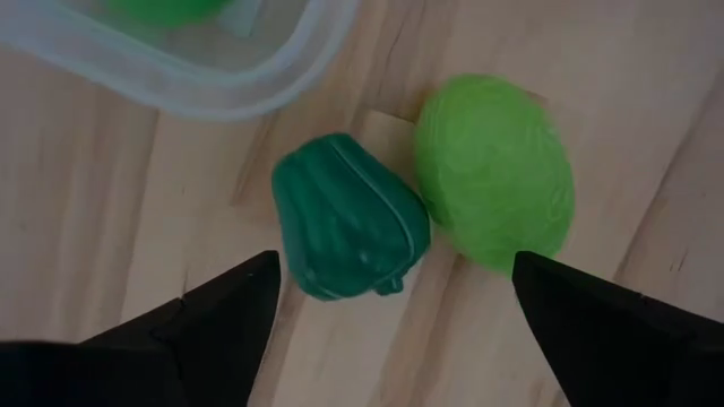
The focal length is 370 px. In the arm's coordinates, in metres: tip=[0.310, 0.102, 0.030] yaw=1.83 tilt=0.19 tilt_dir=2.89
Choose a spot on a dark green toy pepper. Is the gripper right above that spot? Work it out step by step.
Dark green toy pepper: pixel (353, 214)
Where the gripper would land: (397, 268)
Error right in the picture ≈ -0.013 m
Error up in the picture ≈ 0.017 m
Picture right, in the arm's axes = (cos(yaw), sin(yaw)) = (cos(1.83), sin(1.83)) = (-0.256, 0.967)
Picture up, in the arm's axes = (-sin(yaw), cos(yaw)) = (-0.967, -0.256)
Move = error right × picture right + error up × picture up = -0.013 × (-0.256, 0.967) + 0.017 × (-0.967, -0.256) = (-0.013, -0.017) m
New position = tip + move = (0.310, 0.102) + (-0.013, -0.017) = (0.297, 0.085) m
Length of the move = √((-0.013)² + (-0.017)²) = 0.021 m
Lined up (within 0.02 m)? 0.021 ≥ 0.02, so no
